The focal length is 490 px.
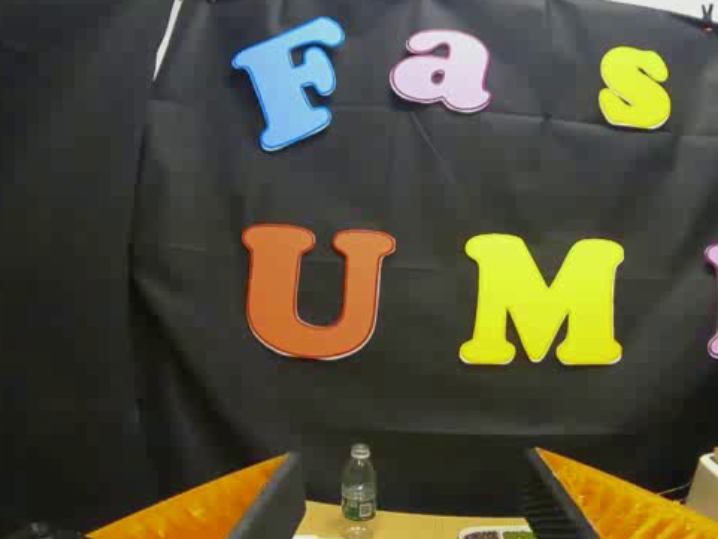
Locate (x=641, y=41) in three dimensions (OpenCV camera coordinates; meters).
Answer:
(0.656, -0.624, 0.867)

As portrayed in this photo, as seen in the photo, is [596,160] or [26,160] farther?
[596,160]

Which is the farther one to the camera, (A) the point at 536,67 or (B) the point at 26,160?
(A) the point at 536,67

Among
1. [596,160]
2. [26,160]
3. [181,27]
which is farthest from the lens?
[181,27]

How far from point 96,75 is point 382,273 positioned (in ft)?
2.554

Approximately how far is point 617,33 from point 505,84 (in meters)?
0.346

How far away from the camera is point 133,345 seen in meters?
0.955

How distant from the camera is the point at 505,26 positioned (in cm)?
92.0

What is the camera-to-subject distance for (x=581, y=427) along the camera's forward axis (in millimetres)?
855

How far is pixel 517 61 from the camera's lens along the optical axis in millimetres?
914

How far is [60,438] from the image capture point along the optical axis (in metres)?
0.743

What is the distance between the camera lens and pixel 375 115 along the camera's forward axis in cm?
95.8

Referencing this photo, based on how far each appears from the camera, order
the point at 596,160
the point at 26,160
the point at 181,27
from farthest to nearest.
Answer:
the point at 181,27
the point at 596,160
the point at 26,160

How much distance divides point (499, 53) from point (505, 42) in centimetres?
3.7

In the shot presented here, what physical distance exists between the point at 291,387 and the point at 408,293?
323mm

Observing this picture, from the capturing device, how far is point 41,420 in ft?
2.335

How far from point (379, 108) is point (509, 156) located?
0.977ft

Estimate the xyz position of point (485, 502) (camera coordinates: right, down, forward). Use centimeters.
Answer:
(24.5, 55.8, 86.2)

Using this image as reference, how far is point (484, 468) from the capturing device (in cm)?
87.2

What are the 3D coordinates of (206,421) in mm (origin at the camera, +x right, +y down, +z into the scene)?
(-341, 376, 961)

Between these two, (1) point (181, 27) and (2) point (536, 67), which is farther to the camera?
(1) point (181, 27)

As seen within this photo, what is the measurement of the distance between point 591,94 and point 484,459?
911mm

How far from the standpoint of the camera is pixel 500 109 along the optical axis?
0.915m
